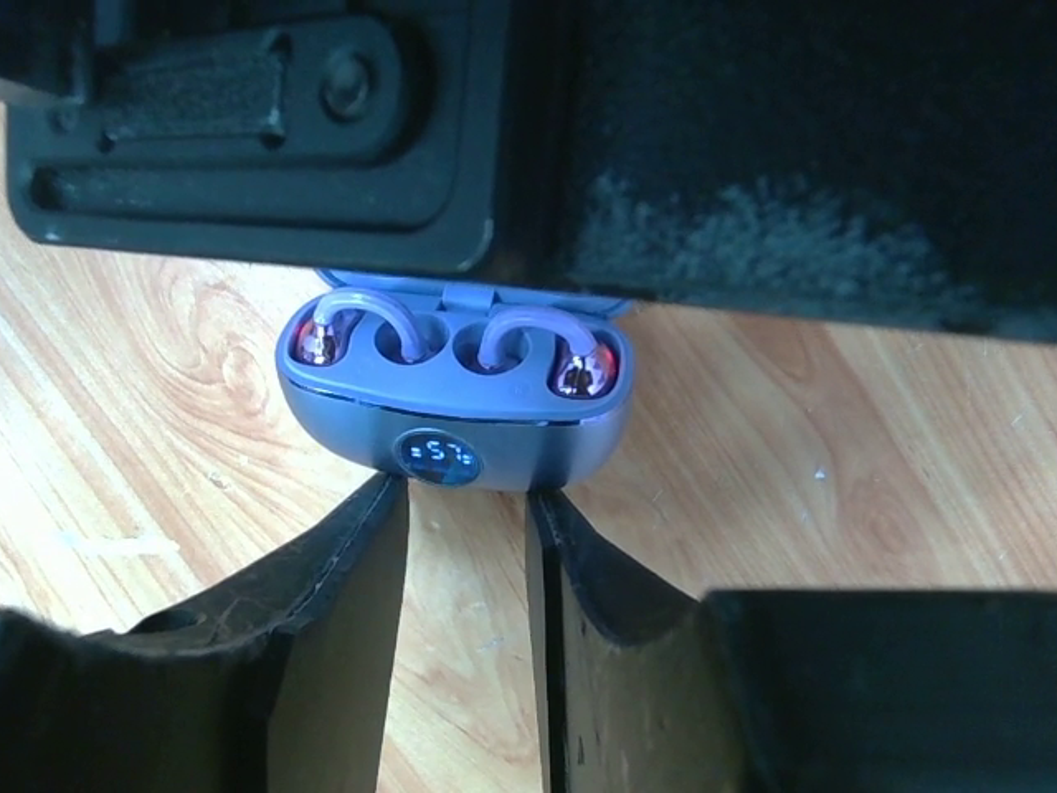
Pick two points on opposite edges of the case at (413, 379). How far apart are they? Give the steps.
Real size: about 5.8 cm
Edges: (278, 366), (630, 401)
Size in the image = sqrt((630 - 278)^2 + (401 - 366)^2) = 354 px
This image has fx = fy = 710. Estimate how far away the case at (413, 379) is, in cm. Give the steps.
Distance from the camera = focal length * real size / size in the image = 710 * 5.8 / 354 = 11.6 cm
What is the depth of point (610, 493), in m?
0.150
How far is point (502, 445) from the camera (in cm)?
11.7
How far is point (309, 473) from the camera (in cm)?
16.0
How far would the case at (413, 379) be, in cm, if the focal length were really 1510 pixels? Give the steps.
Distance from the camera = focal length * real size / size in the image = 1510 * 5.8 / 354 = 24.7 cm
